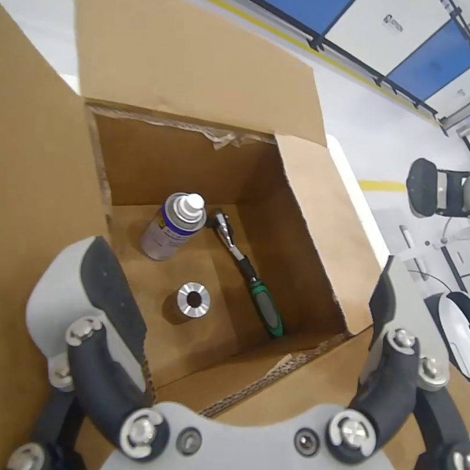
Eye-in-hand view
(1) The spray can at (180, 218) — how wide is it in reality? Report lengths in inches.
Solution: 1.6 in
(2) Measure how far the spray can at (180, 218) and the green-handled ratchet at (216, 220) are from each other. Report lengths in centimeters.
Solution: 12.5 cm
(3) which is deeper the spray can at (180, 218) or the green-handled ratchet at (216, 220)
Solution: the green-handled ratchet
